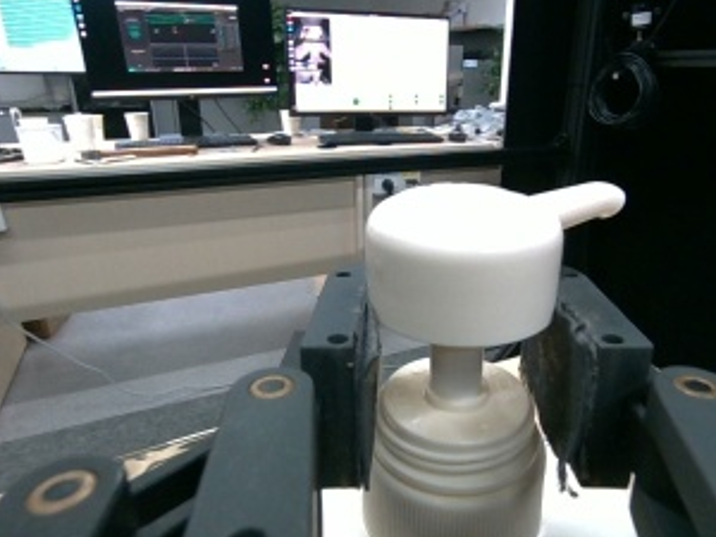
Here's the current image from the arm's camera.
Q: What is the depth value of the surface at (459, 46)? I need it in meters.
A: roughly 5.27 m
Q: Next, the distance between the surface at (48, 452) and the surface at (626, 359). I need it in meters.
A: roughly 1.74 m
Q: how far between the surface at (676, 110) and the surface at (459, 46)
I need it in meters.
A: roughly 4.60 m
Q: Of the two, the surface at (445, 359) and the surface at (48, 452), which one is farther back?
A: the surface at (48, 452)
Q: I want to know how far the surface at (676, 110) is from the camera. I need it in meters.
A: roughly 1.12 m
